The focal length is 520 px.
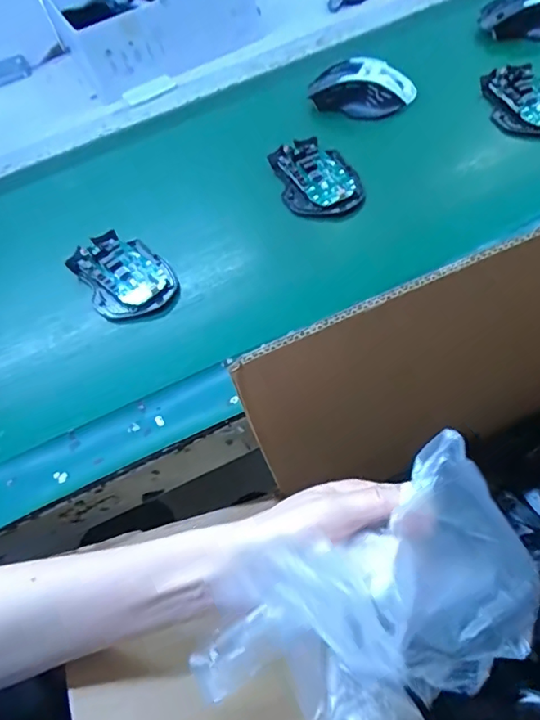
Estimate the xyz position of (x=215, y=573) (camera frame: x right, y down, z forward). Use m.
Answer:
(-0.030, 0.116, 0.281)

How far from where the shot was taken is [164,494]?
0.399 meters

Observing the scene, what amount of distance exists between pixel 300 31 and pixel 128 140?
0.265m

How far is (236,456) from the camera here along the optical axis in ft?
1.309

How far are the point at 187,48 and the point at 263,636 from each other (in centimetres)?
68.2

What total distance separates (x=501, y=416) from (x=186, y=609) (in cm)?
35.9

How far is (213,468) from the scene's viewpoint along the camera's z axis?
40.0cm

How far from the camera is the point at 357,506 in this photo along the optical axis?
26.9 cm

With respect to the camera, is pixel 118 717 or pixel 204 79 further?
pixel 204 79

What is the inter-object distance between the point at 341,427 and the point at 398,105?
13.86 inches

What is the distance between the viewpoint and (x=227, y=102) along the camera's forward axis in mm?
644

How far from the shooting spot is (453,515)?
10.45 inches

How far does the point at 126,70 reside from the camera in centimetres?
66.5

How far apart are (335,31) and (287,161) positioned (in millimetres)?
295

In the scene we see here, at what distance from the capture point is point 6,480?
366 millimetres

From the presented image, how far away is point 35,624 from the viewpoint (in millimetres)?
276

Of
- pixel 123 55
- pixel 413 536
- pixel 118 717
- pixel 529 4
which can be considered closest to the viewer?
pixel 413 536

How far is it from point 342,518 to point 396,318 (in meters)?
0.188

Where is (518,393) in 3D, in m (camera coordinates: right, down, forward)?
(0.233, 0.031, 0.486)

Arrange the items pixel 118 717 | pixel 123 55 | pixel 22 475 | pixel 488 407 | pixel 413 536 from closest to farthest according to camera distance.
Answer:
pixel 413 536 < pixel 118 717 < pixel 22 475 < pixel 488 407 < pixel 123 55

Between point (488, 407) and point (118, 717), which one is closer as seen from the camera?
point (118, 717)

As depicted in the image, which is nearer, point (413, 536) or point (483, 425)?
point (413, 536)

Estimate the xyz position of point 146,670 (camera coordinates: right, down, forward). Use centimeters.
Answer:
(-7.9, 19.7, 32.8)
